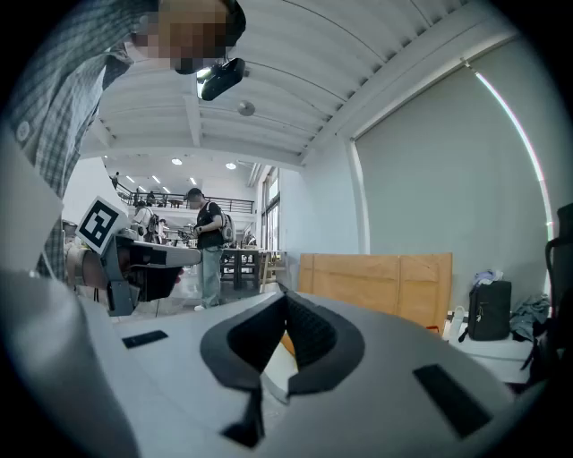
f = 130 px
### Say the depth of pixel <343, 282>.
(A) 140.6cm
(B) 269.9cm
A

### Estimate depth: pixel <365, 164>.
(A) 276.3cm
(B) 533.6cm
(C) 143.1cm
C

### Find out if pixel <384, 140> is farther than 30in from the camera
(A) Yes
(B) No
A

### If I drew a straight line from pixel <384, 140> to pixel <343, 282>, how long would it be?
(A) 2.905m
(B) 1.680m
B

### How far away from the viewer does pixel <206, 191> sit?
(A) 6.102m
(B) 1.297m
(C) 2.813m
A

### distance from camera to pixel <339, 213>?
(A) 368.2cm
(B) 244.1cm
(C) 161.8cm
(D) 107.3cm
C

